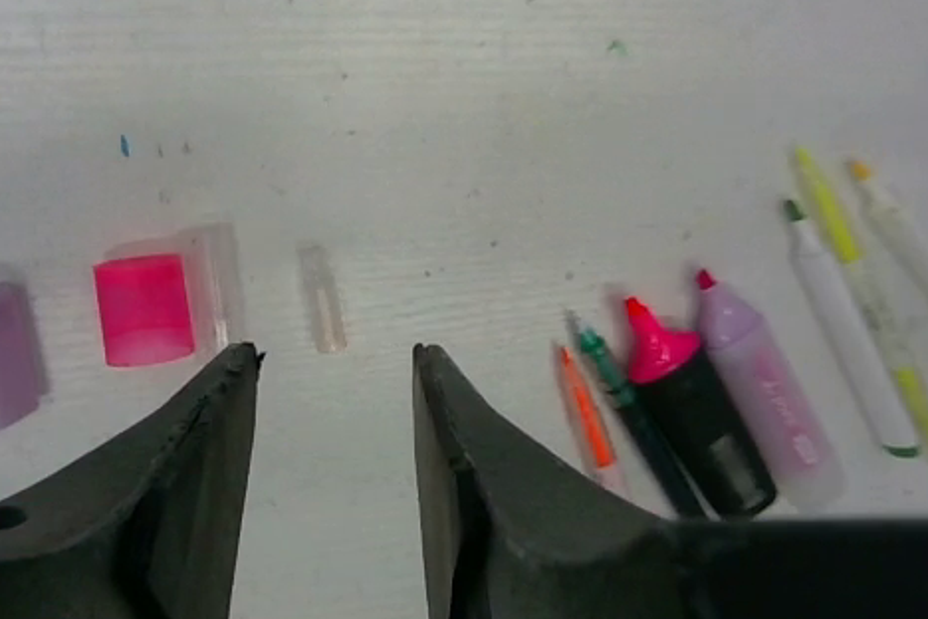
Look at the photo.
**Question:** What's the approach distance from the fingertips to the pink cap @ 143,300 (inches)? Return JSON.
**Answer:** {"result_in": 2.2}

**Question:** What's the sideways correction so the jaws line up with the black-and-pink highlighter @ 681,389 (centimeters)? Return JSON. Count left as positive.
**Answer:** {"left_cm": -10.7}

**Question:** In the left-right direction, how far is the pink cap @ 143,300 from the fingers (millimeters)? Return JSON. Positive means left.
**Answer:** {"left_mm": 63}

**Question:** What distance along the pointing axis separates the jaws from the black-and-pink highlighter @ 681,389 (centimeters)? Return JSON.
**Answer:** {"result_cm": 5.0}

